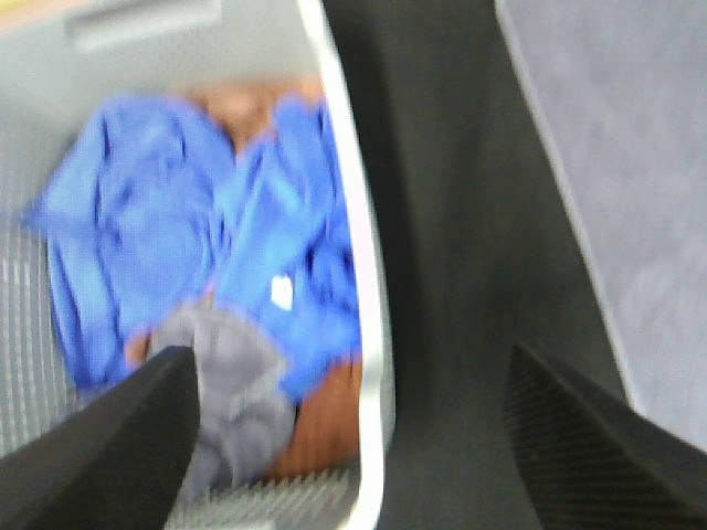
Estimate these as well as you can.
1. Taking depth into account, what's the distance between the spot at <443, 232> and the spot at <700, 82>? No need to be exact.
0.24 m
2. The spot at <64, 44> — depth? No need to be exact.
0.40 m
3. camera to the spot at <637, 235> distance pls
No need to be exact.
0.43 m
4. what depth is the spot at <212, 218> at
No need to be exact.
0.41 m
